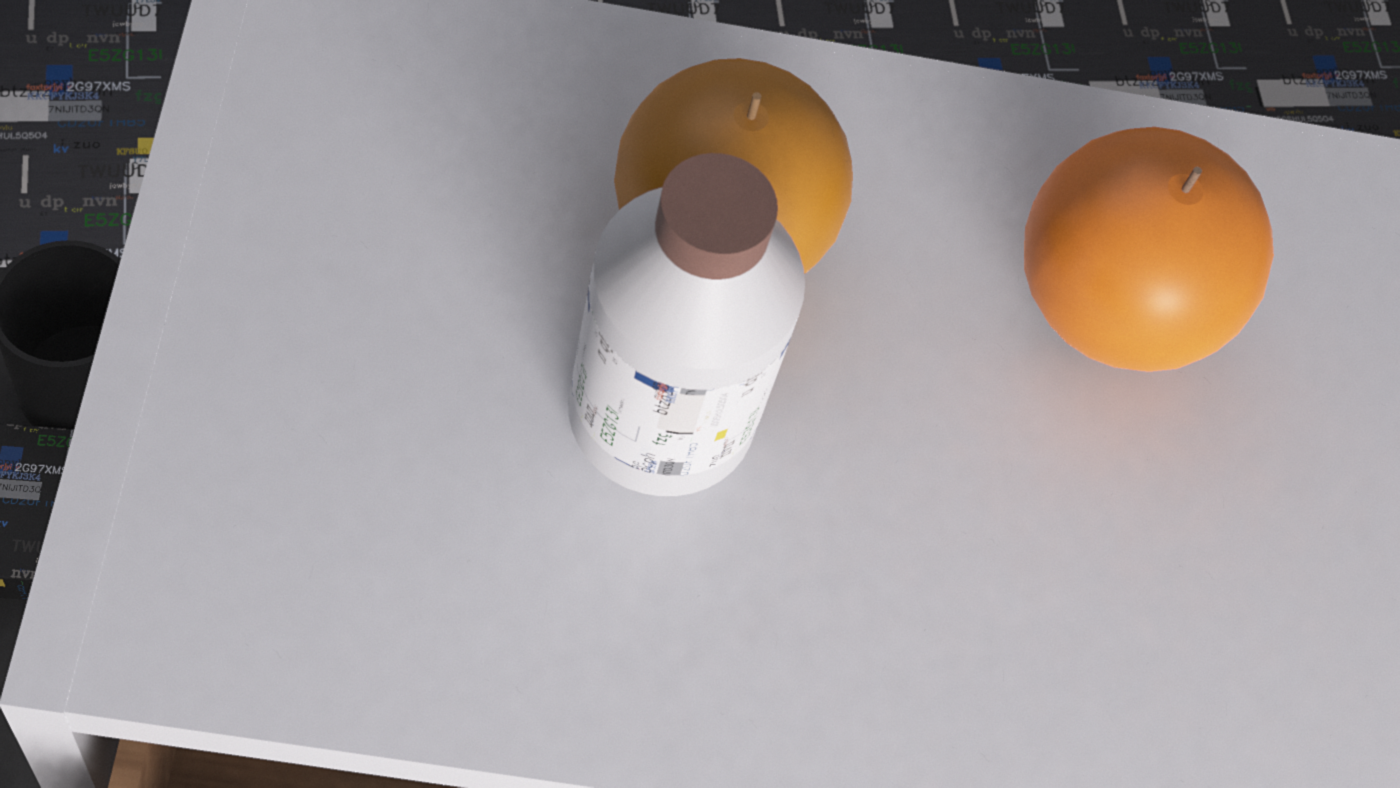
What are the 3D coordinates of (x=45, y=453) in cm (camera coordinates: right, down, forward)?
(-33.5, 3.0, 106.1)

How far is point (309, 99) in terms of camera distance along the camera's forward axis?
663mm

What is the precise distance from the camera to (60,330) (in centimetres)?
112.1

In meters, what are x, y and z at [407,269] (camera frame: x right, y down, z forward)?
(-0.090, -0.038, 0.640)

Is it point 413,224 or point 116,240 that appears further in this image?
point 116,240

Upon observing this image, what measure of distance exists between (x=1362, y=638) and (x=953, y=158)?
200 mm

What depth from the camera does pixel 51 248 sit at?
3.443ft

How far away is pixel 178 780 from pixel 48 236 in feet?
4.546

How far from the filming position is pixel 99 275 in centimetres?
107.4

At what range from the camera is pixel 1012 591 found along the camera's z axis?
619 millimetres

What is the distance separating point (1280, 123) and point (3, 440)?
26.21 inches

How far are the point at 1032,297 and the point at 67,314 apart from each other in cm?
62.8

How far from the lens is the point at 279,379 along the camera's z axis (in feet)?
2.025

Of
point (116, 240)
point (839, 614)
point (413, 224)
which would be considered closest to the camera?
point (839, 614)

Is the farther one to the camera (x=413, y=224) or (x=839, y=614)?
(x=413, y=224)

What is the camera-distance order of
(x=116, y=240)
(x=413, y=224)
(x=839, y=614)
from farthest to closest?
(x=116, y=240) → (x=413, y=224) → (x=839, y=614)

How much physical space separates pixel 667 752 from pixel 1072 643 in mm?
126

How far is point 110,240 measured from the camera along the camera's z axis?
1.939 meters

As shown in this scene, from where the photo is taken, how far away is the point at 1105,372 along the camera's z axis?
65.8 centimetres

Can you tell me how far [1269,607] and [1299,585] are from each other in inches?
0.52

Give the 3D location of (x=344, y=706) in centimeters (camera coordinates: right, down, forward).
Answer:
(-9.8, 8.7, 57.5)

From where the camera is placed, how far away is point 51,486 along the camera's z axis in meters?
1.054
